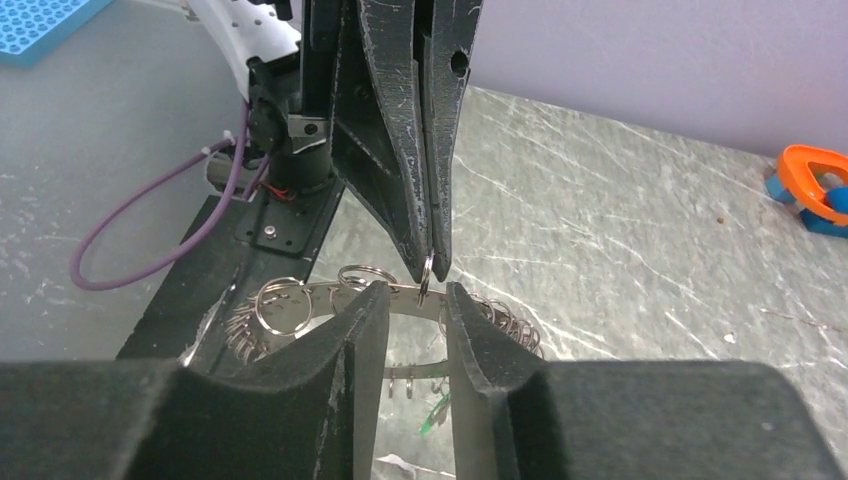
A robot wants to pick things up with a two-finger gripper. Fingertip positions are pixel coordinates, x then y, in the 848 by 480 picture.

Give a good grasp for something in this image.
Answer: [[155, 259], [163, 285]]

